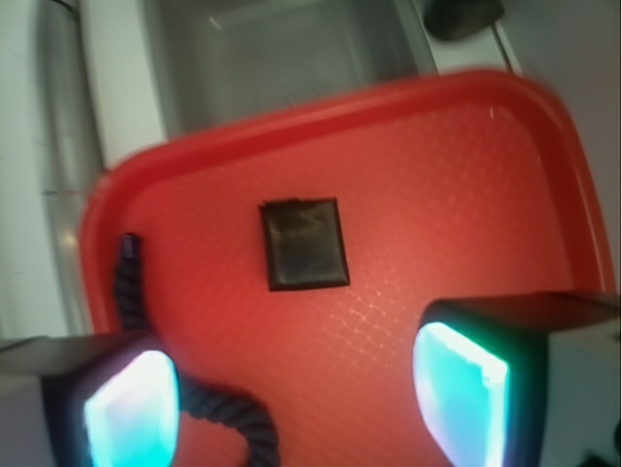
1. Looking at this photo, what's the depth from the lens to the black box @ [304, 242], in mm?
174 mm
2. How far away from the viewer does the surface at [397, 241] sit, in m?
0.191 m
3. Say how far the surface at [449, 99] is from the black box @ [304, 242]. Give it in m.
0.125 m
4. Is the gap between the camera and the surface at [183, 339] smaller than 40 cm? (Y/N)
Y
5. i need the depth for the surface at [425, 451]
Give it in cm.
18.0 cm
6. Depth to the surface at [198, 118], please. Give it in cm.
20.8 cm
